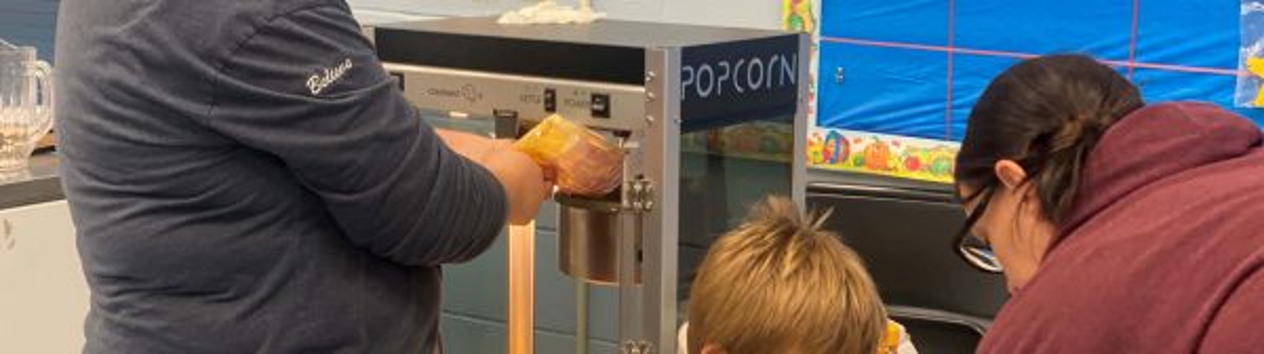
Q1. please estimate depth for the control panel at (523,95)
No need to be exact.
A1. About 331cm.

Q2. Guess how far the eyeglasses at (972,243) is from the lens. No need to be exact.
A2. About 340cm.

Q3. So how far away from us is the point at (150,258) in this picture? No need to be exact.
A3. About 275cm.

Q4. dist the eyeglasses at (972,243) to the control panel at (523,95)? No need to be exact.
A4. About 66cm.

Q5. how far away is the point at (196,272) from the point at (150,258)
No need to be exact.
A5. About 5cm.

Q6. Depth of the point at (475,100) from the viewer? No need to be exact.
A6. About 337cm.

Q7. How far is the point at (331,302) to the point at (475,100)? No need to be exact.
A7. About 62cm.

